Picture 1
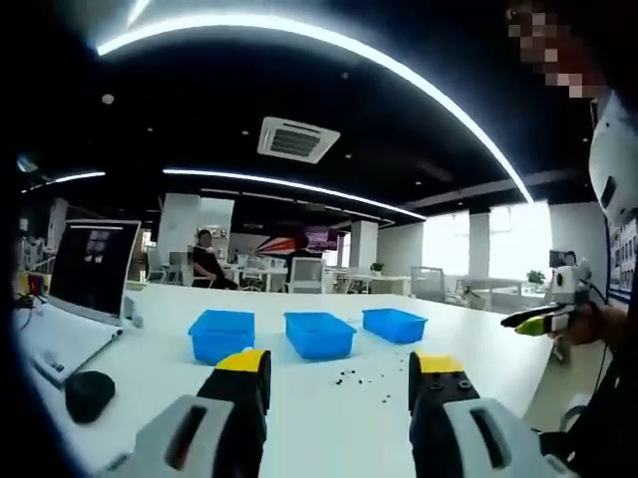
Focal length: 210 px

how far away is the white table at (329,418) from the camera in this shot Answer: 0.20 m
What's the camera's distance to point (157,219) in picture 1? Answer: 3.31 m
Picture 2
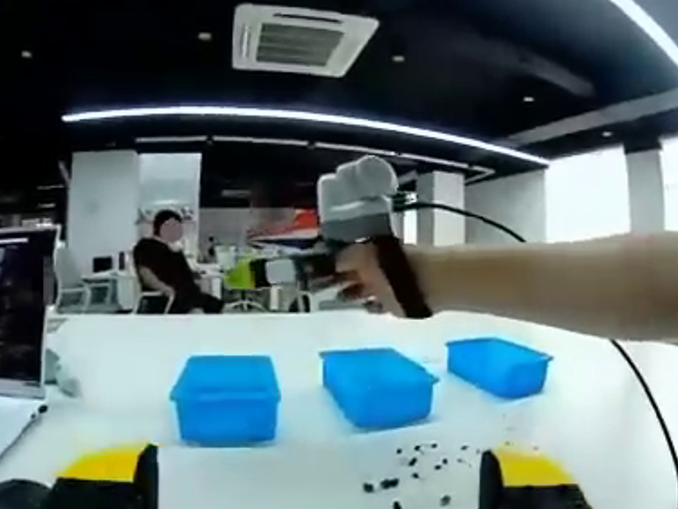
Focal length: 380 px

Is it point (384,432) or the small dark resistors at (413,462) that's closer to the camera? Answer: The small dark resistors at (413,462)
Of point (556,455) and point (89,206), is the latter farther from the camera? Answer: Yep
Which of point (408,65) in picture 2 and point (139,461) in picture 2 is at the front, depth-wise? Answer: Point (139,461) in picture 2
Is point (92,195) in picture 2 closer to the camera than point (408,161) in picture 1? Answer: Nope
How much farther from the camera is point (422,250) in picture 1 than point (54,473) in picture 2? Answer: 4.99 m
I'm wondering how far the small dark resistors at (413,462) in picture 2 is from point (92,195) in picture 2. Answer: 5.52 m
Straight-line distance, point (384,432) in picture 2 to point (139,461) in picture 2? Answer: 0.37 m
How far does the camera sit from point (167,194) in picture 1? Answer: 3.42 m
